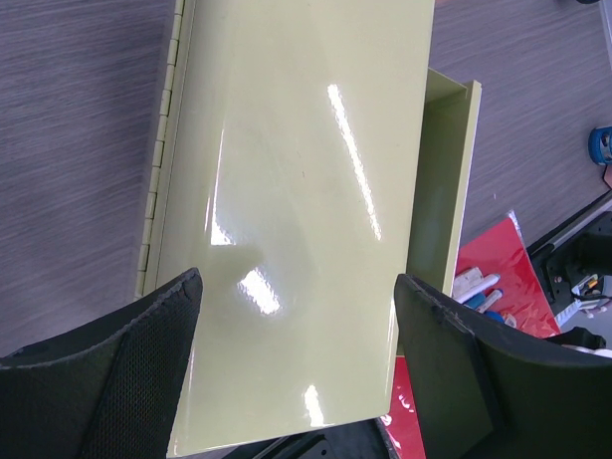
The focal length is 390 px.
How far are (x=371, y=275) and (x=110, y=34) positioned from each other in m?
0.30

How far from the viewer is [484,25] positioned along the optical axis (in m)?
0.52

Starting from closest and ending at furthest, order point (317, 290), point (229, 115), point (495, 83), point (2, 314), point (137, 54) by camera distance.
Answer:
point (229, 115) → point (317, 290) → point (2, 314) → point (137, 54) → point (495, 83)

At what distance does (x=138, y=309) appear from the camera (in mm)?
102

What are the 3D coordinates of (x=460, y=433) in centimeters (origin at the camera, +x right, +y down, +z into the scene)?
(3.6, 4.7, 8.9)

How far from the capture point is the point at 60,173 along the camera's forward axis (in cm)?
31.4

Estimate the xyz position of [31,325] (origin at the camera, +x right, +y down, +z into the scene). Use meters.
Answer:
(-0.218, 0.076, 0.309)

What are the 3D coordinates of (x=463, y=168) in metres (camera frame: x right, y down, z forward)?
(0.134, -0.052, 0.330)

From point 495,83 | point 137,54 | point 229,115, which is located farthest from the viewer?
point 495,83

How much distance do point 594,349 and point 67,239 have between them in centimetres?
50.9

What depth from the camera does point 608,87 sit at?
0.65m

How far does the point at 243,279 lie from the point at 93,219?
0.690 ft

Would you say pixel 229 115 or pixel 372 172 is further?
pixel 372 172

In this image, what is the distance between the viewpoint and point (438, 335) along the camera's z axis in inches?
4.04

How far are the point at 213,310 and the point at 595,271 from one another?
641 mm

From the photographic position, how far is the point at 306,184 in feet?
0.65

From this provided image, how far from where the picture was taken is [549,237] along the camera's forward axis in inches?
23.39

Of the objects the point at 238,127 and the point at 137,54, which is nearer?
the point at 238,127

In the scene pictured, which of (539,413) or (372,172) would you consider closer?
(539,413)

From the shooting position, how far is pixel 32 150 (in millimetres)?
306

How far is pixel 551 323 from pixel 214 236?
553 mm

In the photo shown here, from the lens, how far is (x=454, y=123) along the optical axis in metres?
0.34

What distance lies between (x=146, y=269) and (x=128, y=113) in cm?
20.8
